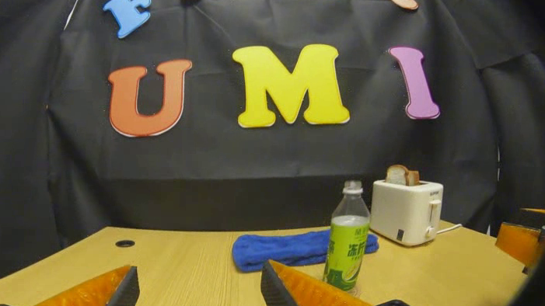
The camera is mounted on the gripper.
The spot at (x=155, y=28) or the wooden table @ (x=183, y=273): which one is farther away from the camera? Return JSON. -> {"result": "spot at (x=155, y=28)"}
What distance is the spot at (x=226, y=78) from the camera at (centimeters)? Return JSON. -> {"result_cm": 71.3}
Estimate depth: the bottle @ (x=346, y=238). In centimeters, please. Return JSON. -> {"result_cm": 31.7}
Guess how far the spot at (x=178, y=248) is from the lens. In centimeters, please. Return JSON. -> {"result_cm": 51.2}
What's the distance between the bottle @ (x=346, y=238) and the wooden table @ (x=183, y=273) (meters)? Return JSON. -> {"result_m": 0.300}
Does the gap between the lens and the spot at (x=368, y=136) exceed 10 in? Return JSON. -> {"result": true}
